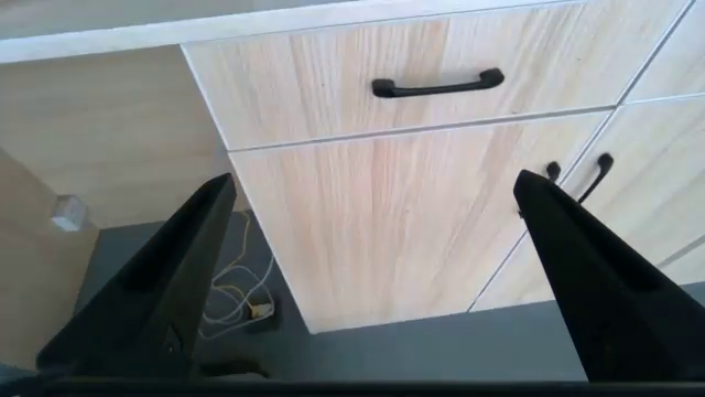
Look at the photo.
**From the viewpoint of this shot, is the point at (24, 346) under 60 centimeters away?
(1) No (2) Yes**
(1) No

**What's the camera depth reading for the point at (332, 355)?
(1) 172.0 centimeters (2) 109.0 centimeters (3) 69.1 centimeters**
(2) 109.0 centimeters

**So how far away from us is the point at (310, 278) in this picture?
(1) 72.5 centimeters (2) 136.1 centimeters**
(1) 72.5 centimeters

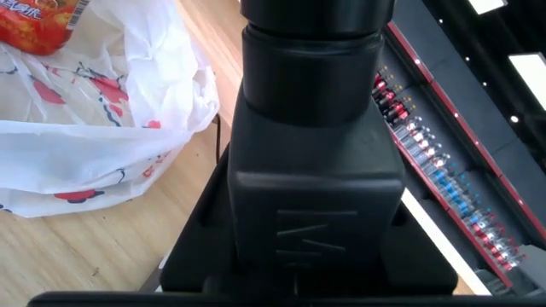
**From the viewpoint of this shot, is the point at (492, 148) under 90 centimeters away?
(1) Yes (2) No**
(2) No

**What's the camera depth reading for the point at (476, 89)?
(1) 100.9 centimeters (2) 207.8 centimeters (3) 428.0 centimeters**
(2) 207.8 centimeters

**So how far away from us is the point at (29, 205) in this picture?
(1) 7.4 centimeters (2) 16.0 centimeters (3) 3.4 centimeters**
(2) 16.0 centimeters

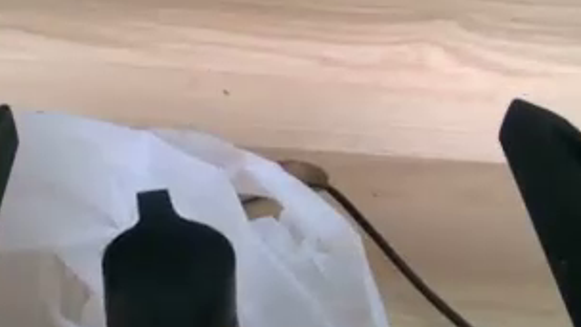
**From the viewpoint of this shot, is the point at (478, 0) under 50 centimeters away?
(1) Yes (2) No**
(1) Yes

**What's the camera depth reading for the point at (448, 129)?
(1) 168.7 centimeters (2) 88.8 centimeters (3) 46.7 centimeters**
(3) 46.7 centimeters

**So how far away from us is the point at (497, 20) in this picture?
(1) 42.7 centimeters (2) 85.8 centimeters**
(1) 42.7 centimeters

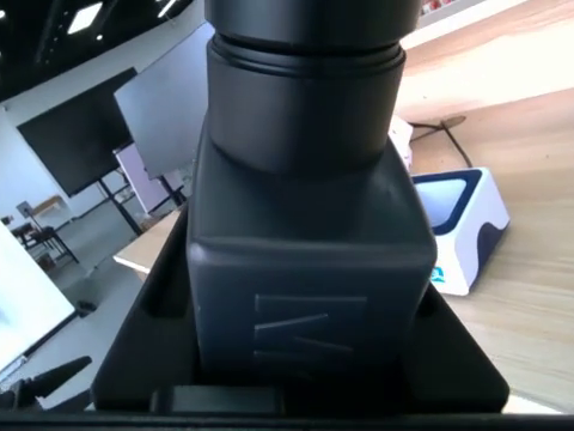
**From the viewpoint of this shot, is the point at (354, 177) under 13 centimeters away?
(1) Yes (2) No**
(1) Yes

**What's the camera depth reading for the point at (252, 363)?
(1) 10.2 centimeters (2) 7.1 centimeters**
(2) 7.1 centimeters

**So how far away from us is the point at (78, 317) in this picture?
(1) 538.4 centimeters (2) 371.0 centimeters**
(2) 371.0 centimeters

